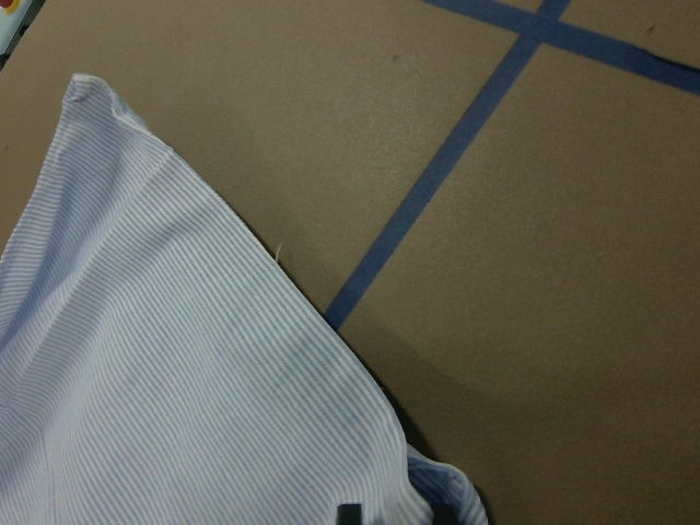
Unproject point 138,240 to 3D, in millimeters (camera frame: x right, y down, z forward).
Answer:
(-108, -11, 256)

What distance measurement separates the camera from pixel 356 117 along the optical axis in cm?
23.2

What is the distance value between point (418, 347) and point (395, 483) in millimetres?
49

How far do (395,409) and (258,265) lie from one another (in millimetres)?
88

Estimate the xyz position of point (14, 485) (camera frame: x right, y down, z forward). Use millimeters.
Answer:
(-179, 119, 267)

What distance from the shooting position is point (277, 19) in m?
0.276

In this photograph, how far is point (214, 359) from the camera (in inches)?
8.84

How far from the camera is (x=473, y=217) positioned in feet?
0.632

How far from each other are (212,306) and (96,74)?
0.730ft

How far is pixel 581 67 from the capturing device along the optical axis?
0.616 ft

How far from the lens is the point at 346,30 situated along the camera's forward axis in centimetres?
25.0

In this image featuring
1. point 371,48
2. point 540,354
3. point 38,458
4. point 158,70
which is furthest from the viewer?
point 158,70

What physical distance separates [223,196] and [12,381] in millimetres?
157

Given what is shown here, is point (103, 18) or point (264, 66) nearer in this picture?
point (264, 66)

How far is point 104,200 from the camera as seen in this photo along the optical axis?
0.914ft

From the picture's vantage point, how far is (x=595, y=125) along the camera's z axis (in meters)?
0.180

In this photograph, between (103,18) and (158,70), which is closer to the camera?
(158,70)

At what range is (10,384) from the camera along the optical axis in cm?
27.6

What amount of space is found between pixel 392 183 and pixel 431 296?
5.3 centimetres

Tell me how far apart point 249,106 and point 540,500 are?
222 millimetres

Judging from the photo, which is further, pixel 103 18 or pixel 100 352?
pixel 103 18

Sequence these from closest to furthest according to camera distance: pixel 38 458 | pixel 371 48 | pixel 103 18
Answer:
pixel 371 48, pixel 38 458, pixel 103 18

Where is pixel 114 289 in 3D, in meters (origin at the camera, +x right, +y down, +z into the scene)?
(-0.122, 0.015, 0.260)
